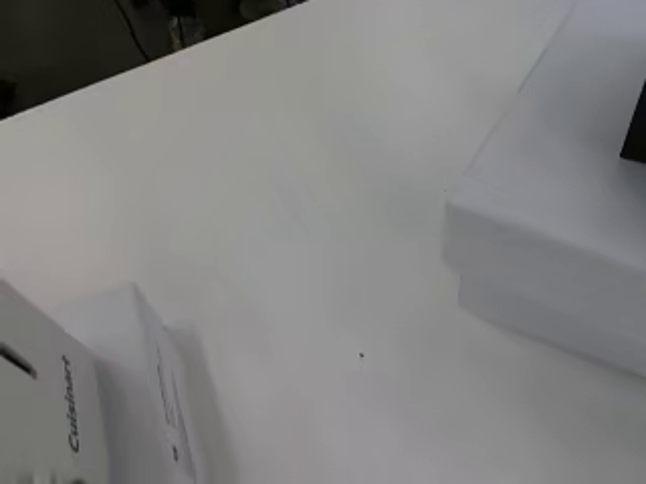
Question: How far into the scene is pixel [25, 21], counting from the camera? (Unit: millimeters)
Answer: 1795

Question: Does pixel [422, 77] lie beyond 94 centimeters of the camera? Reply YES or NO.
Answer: NO

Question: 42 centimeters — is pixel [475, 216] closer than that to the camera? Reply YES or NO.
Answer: YES

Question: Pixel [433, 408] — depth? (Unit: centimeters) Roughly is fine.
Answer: 33

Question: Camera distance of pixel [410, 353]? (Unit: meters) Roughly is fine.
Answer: 0.35

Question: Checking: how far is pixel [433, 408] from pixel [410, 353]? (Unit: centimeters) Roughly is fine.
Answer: 3

